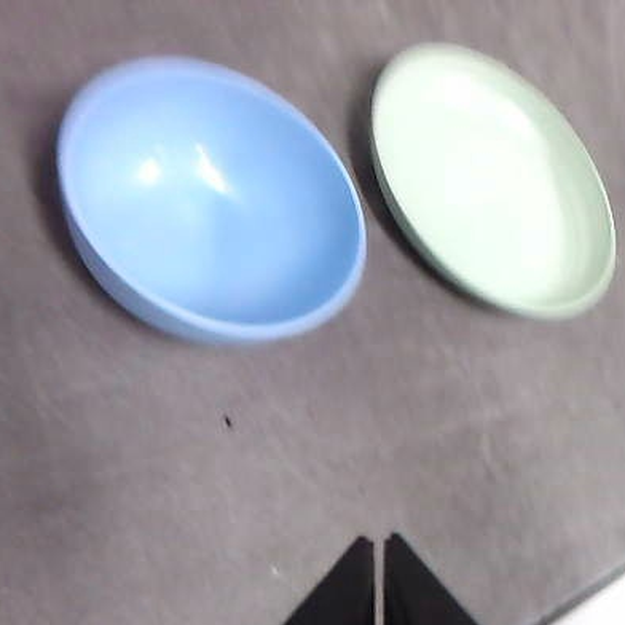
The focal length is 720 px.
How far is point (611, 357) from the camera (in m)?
0.509
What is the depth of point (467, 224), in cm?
47.4
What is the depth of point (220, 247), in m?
0.362
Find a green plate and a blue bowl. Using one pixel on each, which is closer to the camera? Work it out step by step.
Green plate: pixel (490, 182), depth ≈ 50.3 cm
Blue bowl: pixel (214, 211), depth ≈ 36.6 cm
Depths: 36.6 < 50.3
Closer to the camera: blue bowl
